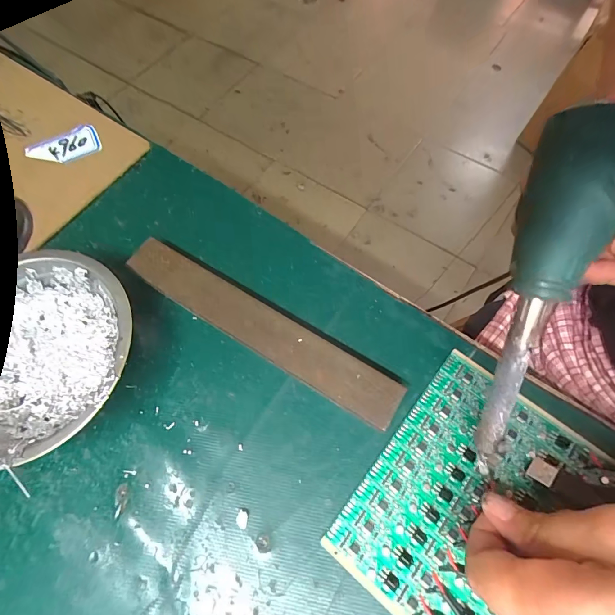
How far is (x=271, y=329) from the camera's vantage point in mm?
226

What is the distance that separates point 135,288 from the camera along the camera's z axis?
0.257m

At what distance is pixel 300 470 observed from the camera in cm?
20.9

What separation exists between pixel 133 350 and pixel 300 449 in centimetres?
13.2

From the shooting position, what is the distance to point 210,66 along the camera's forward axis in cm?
104.7

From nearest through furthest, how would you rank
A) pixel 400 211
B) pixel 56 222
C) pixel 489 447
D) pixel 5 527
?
pixel 489 447, pixel 5 527, pixel 56 222, pixel 400 211

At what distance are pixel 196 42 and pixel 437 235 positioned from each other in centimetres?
88.0

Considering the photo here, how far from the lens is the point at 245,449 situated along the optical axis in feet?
0.701

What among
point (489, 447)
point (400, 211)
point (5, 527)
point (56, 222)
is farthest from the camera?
point (400, 211)

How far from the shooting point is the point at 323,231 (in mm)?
1040

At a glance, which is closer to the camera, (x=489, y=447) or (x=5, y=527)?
(x=489, y=447)

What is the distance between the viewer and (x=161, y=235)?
0.890ft

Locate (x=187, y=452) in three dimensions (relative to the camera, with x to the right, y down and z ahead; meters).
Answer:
(-0.074, 0.089, 0.213)

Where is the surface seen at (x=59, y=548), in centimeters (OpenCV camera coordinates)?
(-14.0, 13.6, 19.5)

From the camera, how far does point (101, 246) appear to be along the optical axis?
268mm

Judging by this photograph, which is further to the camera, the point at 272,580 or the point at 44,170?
the point at 44,170

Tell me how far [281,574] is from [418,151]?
1.156m

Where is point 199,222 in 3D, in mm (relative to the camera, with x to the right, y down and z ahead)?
(-85, -67, 273)

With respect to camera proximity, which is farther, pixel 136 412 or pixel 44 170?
pixel 44 170

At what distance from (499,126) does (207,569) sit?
183.1 centimetres

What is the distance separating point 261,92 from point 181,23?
0.901 feet

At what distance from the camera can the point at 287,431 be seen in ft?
0.716

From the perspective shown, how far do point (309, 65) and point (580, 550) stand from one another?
1203mm
